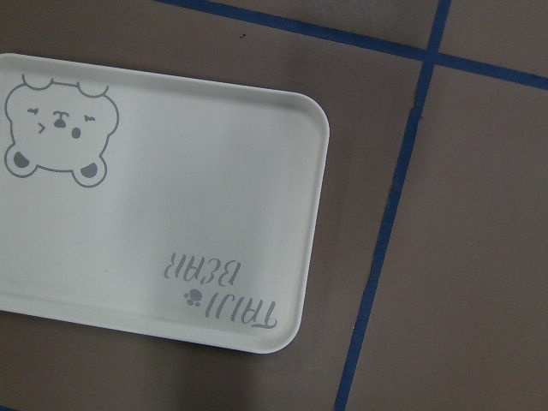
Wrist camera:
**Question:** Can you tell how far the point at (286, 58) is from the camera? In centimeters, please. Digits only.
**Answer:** 33.9

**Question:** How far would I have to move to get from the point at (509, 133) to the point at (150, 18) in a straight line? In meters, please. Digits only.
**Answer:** 0.322

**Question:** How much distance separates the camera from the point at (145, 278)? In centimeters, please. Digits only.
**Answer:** 35.1

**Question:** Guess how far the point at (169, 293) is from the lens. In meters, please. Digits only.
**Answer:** 0.351

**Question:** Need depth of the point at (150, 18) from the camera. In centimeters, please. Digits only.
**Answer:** 34.2

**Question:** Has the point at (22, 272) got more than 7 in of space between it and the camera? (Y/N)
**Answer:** Y

